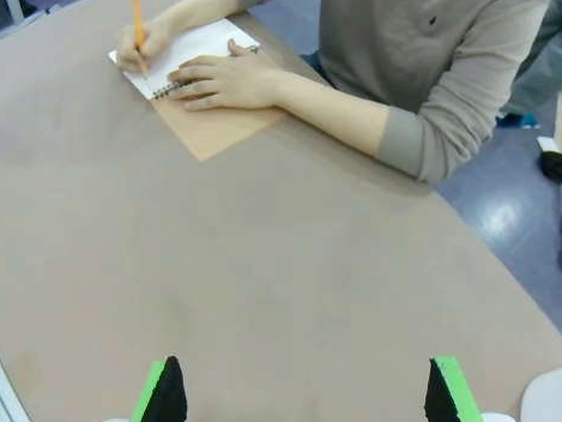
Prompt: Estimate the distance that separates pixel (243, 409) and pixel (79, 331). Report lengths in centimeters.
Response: I'd say 20.3 centimeters.

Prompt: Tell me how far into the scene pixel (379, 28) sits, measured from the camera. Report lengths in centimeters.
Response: Depth: 64.6 centimeters.

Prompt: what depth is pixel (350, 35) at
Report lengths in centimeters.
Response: Approximately 72.4 centimeters.

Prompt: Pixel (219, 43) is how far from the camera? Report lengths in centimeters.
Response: Depth: 68.3 centimeters.

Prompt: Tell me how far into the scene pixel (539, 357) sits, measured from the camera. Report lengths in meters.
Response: The camera is 0.488 meters from pixel (539, 357).

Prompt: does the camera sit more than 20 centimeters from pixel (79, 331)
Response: yes

